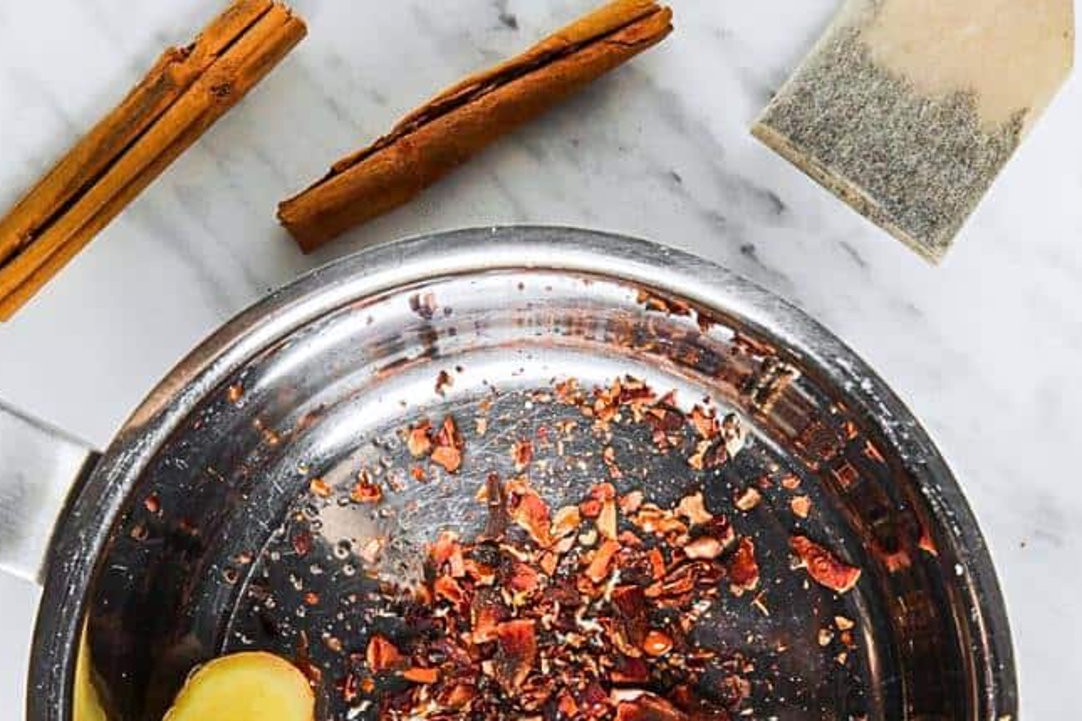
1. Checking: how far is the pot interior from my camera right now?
Its depth is about 317 millimetres.
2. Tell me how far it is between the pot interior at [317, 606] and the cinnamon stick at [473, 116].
Best guess: 84 millimetres.
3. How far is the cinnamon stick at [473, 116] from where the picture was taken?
Estimated at 308 millimetres.
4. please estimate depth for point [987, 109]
Estimated at 318 millimetres.
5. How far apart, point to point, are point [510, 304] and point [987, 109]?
I'd say 87 millimetres.
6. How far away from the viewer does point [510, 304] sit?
Roughly 309 millimetres from the viewpoint.
